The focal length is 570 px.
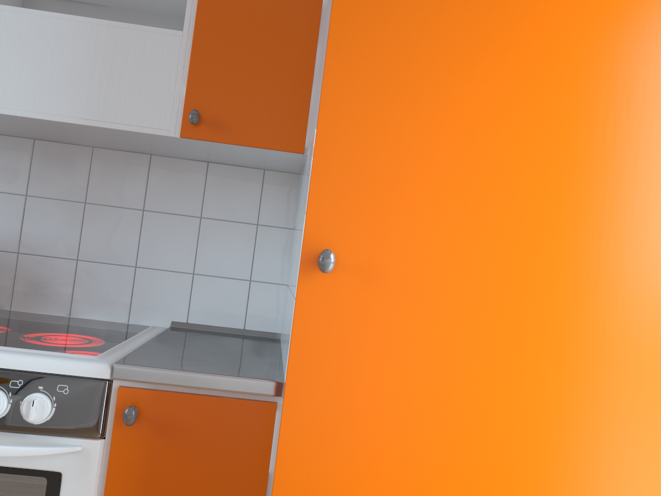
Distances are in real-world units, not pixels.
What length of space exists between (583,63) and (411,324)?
54 cm

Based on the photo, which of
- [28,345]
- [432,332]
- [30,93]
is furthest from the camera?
[30,93]

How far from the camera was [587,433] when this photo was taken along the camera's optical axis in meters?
0.95

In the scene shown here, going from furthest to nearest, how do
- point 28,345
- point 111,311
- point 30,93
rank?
point 111,311 > point 30,93 > point 28,345

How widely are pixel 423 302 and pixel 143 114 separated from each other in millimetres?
965

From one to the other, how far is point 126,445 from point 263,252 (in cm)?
83

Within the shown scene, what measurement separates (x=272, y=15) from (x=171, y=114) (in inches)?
15.1

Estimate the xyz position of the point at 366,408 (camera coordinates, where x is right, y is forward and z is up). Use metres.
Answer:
(0.09, 0.96, -0.28)

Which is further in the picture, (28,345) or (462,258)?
(28,345)

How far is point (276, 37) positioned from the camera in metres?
1.55

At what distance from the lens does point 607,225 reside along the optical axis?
969mm

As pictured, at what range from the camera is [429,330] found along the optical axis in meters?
0.97

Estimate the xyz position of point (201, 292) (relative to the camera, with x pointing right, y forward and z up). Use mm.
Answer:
(-365, 1873, -166)

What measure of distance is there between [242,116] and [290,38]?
251 mm

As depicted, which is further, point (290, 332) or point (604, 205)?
point (290, 332)

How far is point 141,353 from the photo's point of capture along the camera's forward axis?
4.37 feet

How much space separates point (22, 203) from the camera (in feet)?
6.04

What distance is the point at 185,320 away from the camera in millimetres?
1867

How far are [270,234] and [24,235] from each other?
2.58ft

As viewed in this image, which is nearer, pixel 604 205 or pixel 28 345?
pixel 604 205

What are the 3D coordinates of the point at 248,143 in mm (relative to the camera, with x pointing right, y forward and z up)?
(-175, 1539, 263)

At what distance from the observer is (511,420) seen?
958mm

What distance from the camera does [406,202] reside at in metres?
0.98
